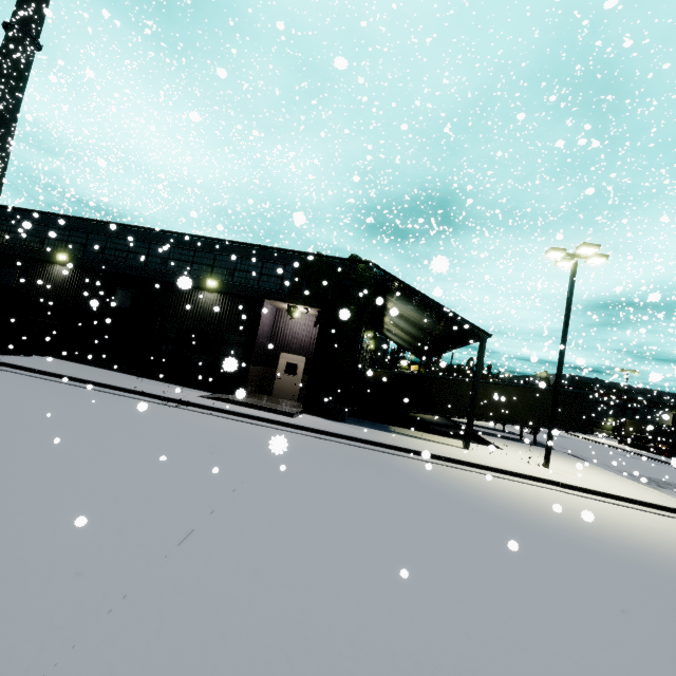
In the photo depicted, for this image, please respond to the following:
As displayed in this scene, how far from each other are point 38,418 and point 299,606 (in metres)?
8.57

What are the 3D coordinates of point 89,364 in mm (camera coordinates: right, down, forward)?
(-13270, 1437, 18031)

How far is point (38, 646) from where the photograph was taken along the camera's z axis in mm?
2746

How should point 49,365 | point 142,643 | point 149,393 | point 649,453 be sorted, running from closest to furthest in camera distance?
1. point 142,643
2. point 149,393
3. point 49,365
4. point 649,453

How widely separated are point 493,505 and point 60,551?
356 inches

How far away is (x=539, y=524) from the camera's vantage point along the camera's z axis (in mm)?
8117

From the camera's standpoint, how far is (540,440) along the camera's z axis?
29.8 metres

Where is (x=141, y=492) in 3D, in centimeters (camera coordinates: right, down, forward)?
(-332, 261, 570)

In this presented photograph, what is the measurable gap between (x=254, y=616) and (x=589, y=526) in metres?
9.26

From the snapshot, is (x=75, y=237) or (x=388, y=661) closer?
(x=388, y=661)

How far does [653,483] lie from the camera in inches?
727

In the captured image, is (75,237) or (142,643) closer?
(142,643)

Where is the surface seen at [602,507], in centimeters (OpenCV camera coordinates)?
(860, 551, 1099)

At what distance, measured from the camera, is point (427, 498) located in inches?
331

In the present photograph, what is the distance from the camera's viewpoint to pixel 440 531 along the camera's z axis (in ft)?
21.6

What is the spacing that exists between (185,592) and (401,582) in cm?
279

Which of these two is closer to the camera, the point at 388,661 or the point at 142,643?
the point at 142,643

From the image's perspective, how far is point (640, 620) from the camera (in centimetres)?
489

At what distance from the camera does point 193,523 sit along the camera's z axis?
5078mm

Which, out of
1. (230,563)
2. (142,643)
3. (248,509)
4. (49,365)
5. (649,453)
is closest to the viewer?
(142,643)

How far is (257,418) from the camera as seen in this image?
1329 centimetres

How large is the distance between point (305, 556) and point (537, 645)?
2.95 metres

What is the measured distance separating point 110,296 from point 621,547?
22740mm
